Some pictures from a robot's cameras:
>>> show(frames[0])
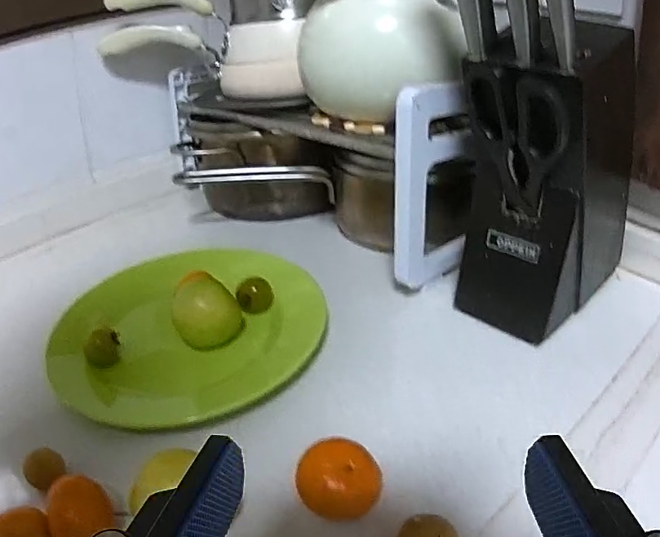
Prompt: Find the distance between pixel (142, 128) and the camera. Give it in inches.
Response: 24.3 inches

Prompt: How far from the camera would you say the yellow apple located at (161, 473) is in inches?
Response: 8.2 inches

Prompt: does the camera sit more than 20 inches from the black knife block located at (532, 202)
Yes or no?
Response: no

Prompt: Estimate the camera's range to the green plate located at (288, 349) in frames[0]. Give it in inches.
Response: 13.2 inches

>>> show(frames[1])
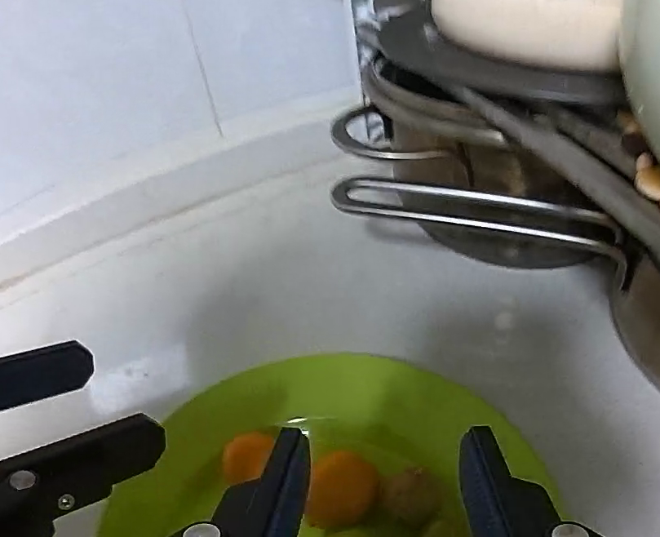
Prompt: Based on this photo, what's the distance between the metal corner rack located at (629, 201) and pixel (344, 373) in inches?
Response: 6.3 inches

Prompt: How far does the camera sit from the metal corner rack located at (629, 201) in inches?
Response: 6.3 inches

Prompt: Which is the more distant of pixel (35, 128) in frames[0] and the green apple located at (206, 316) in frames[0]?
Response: pixel (35, 128) in frames[0]

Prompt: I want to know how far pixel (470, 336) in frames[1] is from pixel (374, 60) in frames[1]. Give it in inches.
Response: 7.5 inches

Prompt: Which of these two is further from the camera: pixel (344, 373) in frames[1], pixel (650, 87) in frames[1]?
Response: pixel (344, 373) in frames[1]

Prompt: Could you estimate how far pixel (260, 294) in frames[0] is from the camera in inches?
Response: 14.9 inches

